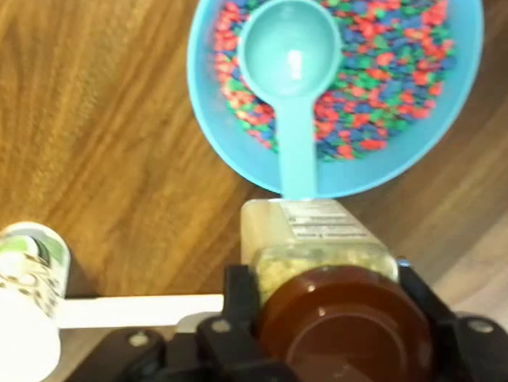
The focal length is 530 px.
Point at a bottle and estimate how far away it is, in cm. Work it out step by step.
Position in the image: (342, 326)
Edges: (257, 320), (404, 293)
Size in pixels = sqrt((404 - 257)^2 + (320 - 293)^2) = 149 px
Real size: about 3.7 cm
Depth = focal length * real size / size in pixels = 530 * 3.7 / 149 = 13.2 cm
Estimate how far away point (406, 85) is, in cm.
34.6
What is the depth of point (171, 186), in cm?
42.6
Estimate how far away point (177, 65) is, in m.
0.379
